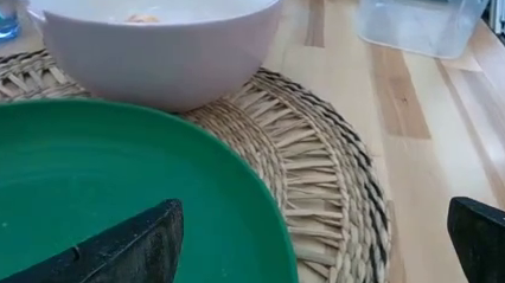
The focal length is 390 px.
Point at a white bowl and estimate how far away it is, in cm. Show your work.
Position in the image: (166, 64)
Edges: (25, 4), (269, 45)
Span in the image = √((269 - 25)² + (45 - 4)²) = 247 px
Physical span ≈ 15.6 cm
Distance = focal length × physical span / span in the image = 390 × 15.6 / 247 = 24.6 cm
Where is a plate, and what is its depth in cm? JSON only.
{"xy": [26, 173], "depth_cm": 23.0}
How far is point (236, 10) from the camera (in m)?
0.347
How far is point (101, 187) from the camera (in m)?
0.232
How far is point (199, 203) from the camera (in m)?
0.224
